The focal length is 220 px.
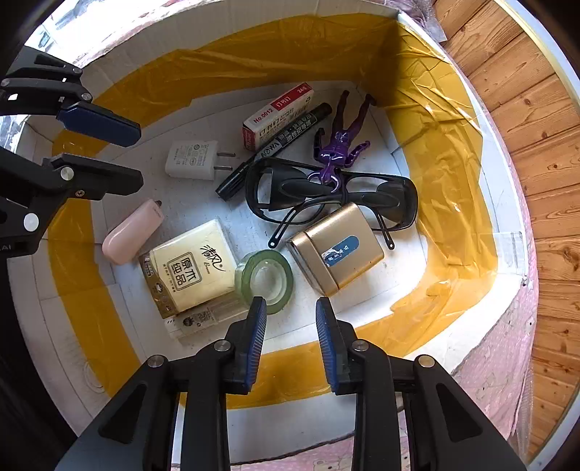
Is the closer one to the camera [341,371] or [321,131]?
[341,371]

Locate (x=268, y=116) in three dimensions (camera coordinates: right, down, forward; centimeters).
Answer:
(-1.7, -10.3, 15.4)

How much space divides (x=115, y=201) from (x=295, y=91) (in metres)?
0.205

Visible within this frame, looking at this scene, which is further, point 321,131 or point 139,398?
point 321,131

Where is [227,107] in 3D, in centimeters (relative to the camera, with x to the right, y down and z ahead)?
(-6.3, -14.1, 18.5)

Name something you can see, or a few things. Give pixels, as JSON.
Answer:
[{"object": "box", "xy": [500, 174]}]

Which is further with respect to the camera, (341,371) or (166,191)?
(166,191)

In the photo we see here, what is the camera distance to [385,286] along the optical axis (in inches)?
7.70

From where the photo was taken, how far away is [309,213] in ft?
0.614

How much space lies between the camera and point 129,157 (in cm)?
17.5

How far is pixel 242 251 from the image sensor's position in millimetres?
189

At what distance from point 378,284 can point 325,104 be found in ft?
0.593

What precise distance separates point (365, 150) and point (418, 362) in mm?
189

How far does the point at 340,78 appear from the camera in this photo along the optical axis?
18.4cm

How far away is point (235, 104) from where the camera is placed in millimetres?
186

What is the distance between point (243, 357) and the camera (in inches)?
2.86

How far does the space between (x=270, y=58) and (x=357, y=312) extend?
0.780 feet

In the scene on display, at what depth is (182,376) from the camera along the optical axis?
63mm
